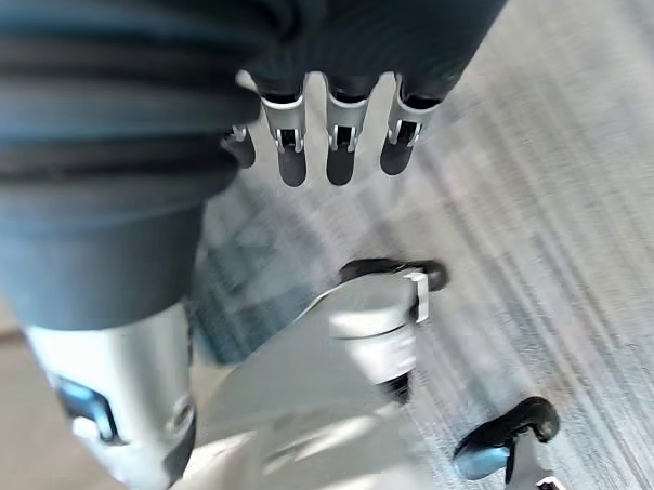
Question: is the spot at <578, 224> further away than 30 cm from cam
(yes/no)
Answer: Yes.

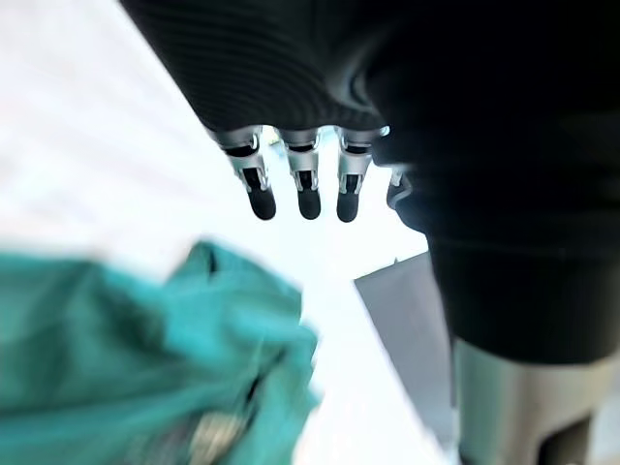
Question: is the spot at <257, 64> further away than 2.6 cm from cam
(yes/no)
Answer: Yes.

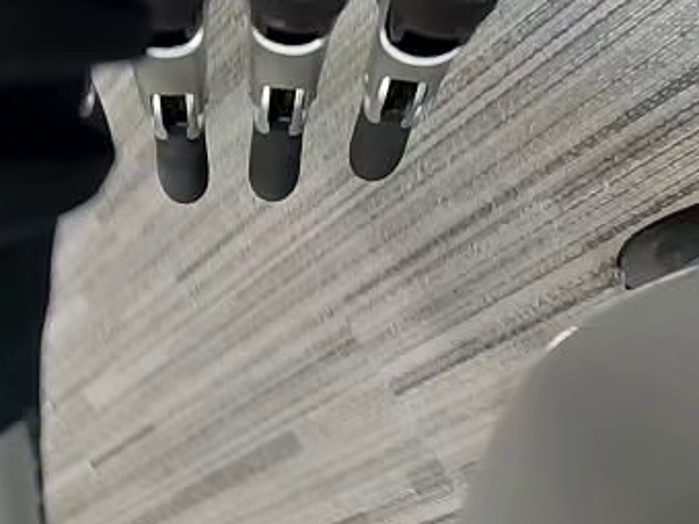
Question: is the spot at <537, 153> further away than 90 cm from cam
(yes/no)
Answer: No.

